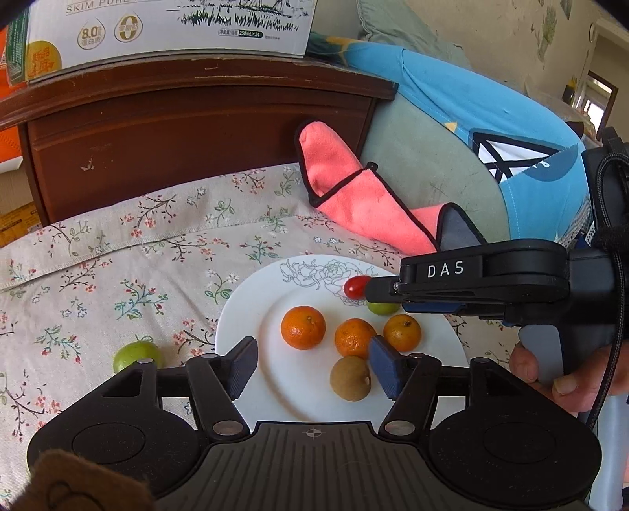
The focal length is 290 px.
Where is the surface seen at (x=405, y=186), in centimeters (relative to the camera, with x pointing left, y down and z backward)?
(-13.4, -12.7, -41.3)

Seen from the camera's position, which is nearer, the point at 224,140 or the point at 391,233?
the point at 224,140

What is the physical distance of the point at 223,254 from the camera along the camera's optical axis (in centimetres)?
28.4

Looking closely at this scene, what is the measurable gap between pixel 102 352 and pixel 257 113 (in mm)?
292

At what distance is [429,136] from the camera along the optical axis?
0.353 metres

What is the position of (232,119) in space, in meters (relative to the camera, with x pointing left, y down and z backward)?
(0.093, -0.171, -0.288)

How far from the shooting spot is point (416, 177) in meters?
0.393

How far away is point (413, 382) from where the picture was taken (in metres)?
0.081

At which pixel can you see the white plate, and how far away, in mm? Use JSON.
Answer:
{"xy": [244, 314], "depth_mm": 222}

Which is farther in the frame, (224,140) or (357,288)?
(224,140)

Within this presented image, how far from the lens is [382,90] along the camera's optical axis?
1.173ft

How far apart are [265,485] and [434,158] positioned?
0.409 m

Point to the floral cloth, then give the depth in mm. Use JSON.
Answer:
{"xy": [117, 244], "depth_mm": 251}

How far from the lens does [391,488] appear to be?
0.043m

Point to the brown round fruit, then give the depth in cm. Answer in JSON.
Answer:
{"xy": [350, 378], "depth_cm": 18.6}

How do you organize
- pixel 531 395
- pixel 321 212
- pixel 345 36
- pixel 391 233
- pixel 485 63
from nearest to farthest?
pixel 531 395
pixel 391 233
pixel 321 212
pixel 345 36
pixel 485 63

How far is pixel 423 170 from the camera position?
0.381 m

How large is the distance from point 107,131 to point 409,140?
1.269 feet

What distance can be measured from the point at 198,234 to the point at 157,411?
0.267 metres

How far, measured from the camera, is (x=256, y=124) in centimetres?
31.1
